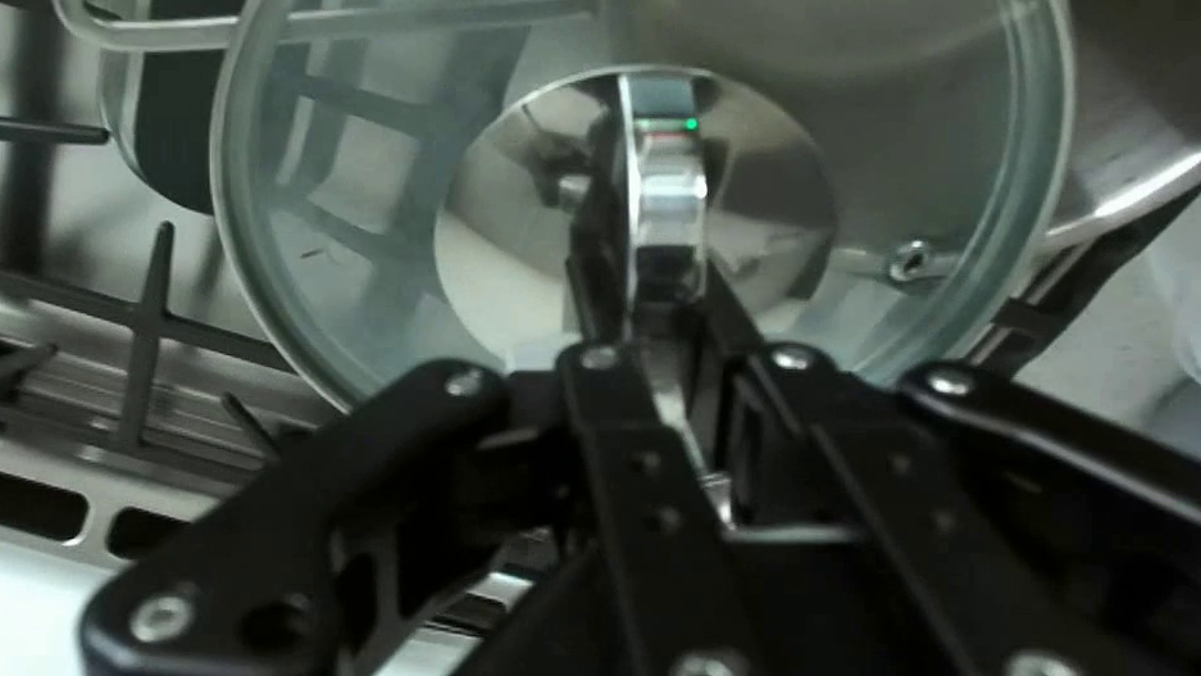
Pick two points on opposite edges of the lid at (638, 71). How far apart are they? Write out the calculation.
Physical span ≈ 15.8 cm
Opposite edges: (217, 91), (1069, 52)
Span in the image = sqrt((1069 - 217)^2 + (91 - 52)^2) = 853 px
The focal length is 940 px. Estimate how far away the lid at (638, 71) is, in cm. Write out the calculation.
Distance = focal length * physical span / span in the image = 940 * 15.8 / 853 = 17.4 cm
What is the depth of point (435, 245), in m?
0.194
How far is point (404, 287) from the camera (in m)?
0.198
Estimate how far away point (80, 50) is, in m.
0.444
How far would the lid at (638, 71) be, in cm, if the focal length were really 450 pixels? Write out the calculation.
Distance = focal length * physical span / span in the image = 450 * 15.8 / 853 = 8.3 cm
